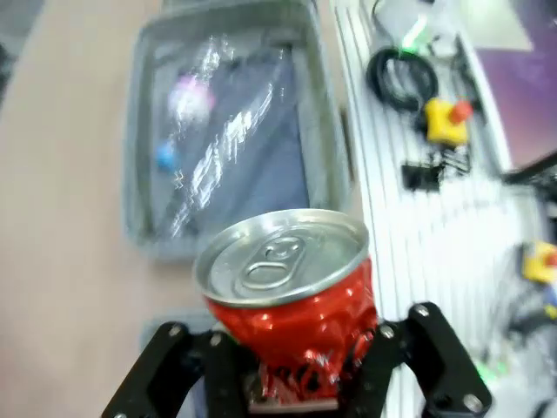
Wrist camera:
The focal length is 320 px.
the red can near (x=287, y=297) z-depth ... 9.7 cm.
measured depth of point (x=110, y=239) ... 36.1 cm.
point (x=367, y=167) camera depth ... 56.1 cm.
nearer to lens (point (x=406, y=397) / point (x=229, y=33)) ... Point (x=229, y=33).
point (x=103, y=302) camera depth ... 34.3 cm.
